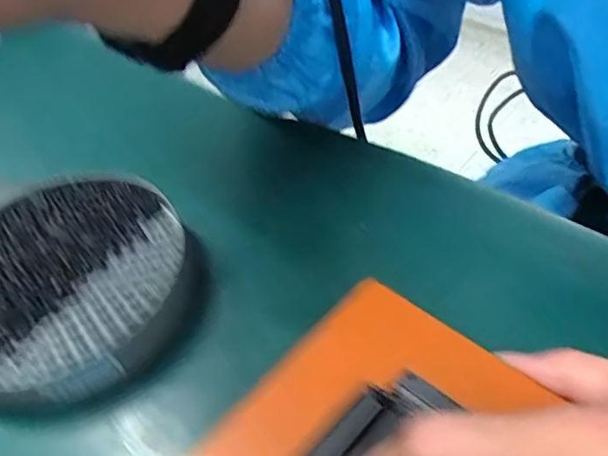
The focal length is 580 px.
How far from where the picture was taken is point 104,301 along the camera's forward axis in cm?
26.6

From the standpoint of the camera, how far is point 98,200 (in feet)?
0.98

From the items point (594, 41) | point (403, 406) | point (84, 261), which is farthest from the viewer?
point (84, 261)

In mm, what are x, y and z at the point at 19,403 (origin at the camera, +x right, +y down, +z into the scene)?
(-113, 71, 246)

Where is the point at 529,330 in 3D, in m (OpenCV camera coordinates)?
(0.096, 0.044, 0.236)

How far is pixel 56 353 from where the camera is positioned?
252 millimetres

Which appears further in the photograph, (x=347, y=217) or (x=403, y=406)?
(x=347, y=217)

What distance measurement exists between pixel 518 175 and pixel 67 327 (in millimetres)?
325

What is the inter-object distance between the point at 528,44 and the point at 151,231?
0.20m

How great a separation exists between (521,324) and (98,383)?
0.580ft

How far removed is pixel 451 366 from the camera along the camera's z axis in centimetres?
20.7

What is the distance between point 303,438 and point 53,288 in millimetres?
139

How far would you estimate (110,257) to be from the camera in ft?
0.93

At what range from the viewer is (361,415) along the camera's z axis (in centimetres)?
20.2

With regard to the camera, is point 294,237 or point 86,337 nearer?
point 86,337

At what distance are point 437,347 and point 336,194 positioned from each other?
0.11 meters

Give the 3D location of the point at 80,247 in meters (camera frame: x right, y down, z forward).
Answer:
(-0.102, 0.009, 0.284)

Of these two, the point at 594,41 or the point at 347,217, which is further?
the point at 347,217

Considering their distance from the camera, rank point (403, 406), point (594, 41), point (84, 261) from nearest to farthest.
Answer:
point (403, 406) < point (594, 41) < point (84, 261)

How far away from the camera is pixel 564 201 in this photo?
0.37m

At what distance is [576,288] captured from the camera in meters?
0.24

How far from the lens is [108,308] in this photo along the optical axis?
263 mm
